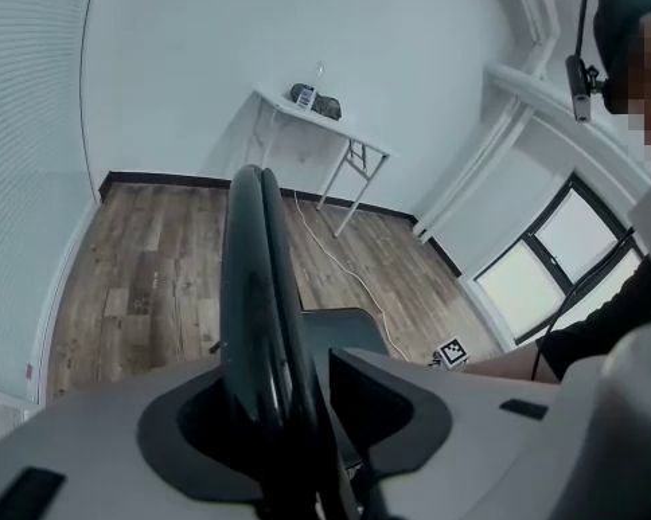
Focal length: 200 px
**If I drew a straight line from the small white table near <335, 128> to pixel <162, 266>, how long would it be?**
~1.045 m

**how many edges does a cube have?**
twelve

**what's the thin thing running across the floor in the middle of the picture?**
it's a white cable lying on the wood floor.

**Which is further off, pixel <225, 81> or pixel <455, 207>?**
Pixel <455, 207>.

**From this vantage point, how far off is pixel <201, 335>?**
Estimated at 0.706 m.

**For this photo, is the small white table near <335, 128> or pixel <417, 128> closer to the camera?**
The small white table near <335, 128> is closest.

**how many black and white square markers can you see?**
just one

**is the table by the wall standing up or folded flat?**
standing up

